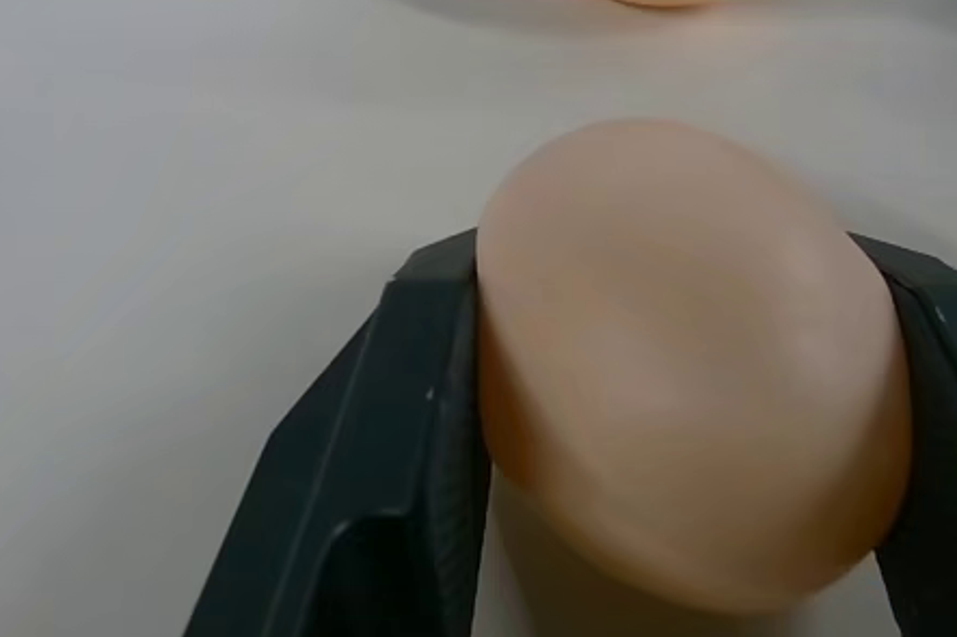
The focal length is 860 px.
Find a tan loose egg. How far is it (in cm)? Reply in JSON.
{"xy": [696, 353], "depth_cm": 7.1}
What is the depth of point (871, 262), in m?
0.09
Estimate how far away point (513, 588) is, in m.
0.08
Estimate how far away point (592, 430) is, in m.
0.07
